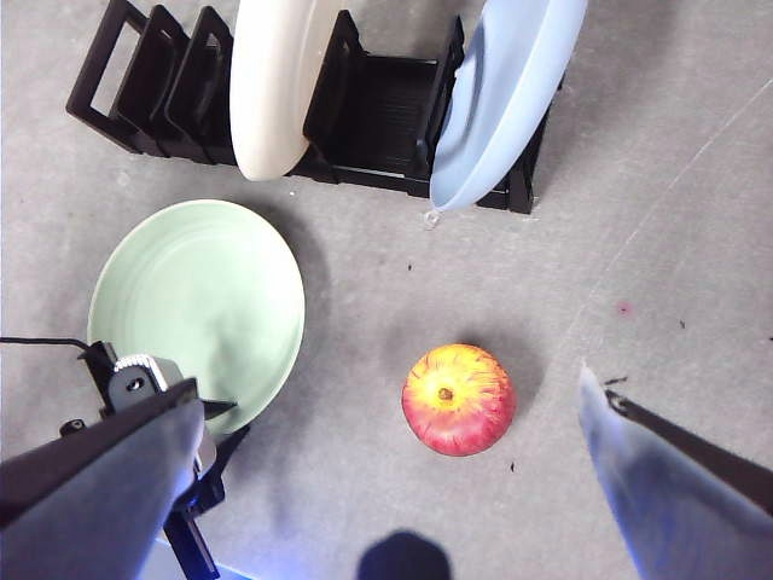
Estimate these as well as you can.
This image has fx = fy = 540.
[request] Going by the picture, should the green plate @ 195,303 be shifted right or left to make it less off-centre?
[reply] Right
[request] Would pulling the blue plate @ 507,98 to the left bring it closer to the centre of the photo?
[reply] Yes
